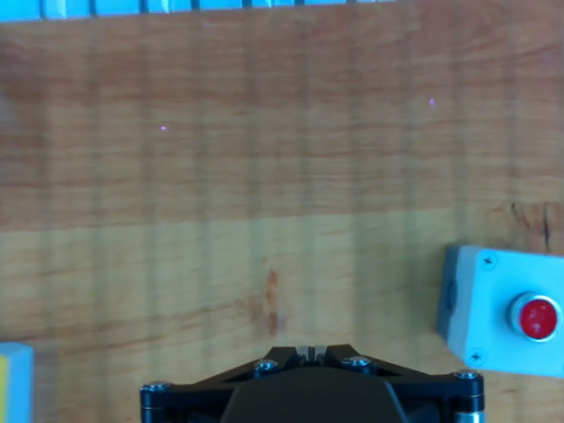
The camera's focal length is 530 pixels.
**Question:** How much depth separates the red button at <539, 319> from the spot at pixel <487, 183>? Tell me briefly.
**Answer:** Just about 9.7 cm.

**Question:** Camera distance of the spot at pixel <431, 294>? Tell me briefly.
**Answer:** 40.6 cm, roughly.

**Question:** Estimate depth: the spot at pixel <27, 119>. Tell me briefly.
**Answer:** 42.5 cm or so.

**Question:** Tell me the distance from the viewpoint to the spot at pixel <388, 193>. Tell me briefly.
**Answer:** Roughly 40.9 cm from the viewpoint.

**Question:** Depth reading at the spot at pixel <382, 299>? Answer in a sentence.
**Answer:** It's about 40.8 cm away.

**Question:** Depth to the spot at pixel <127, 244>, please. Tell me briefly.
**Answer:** 42.0 cm, roughly.

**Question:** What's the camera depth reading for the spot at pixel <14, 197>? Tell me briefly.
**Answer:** 42.5 cm or so.

